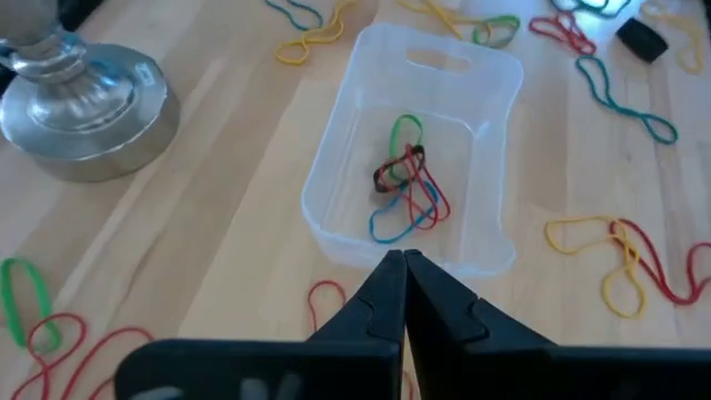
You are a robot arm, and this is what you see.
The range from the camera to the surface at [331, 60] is 39.3 cm.
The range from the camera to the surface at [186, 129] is 33.7 cm.
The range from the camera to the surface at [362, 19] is 42.7 cm.
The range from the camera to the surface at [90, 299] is 26.4 cm.
